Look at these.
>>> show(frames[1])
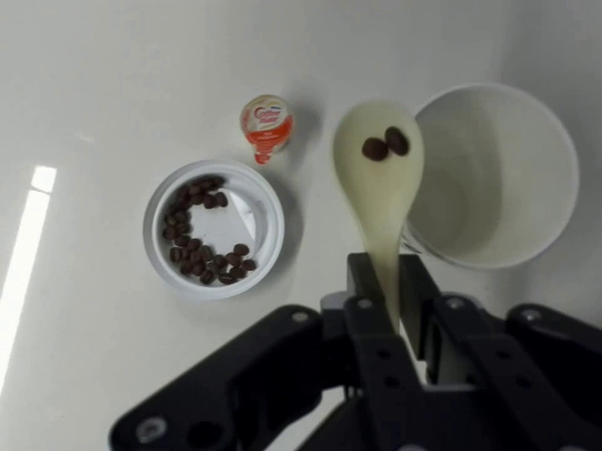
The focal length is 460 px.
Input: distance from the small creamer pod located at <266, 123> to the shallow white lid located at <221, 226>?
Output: 0.077 m.
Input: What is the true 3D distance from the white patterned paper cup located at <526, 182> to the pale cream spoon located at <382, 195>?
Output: 0.103 m.
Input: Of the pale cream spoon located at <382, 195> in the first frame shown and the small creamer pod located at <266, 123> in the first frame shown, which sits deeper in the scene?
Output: The small creamer pod.
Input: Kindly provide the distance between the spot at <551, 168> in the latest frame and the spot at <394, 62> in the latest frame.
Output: 0.150 m.
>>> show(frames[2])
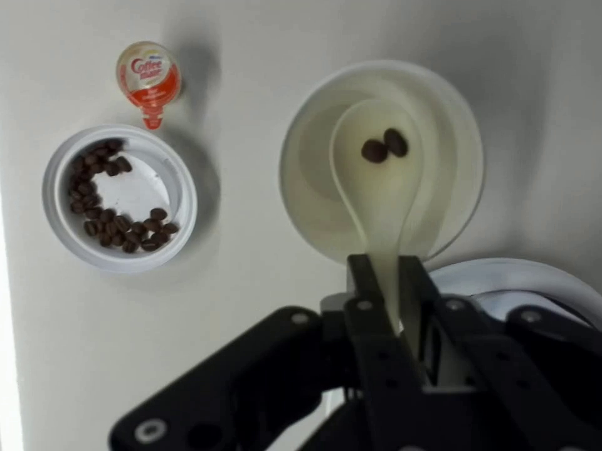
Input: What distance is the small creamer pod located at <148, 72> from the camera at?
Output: 0.257 m.
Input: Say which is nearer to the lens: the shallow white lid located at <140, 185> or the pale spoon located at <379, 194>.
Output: The pale spoon.
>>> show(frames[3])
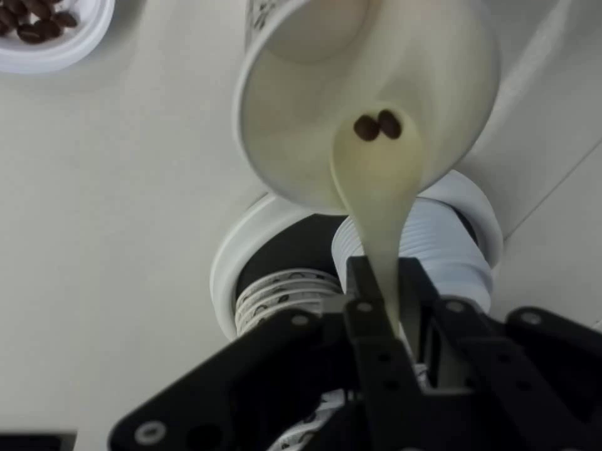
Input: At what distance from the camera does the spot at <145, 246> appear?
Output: 0.338 m.
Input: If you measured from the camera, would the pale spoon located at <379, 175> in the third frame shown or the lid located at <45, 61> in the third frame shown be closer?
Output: The pale spoon.
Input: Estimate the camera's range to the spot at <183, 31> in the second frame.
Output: 0.277 m.
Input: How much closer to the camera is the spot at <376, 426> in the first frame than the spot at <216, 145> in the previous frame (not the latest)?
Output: 0.221 m.
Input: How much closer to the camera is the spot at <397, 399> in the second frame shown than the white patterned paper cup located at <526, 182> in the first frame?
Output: 0.153 m.
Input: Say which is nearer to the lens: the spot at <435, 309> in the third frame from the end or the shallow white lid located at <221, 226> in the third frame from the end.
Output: The spot at <435, 309> in the third frame from the end.
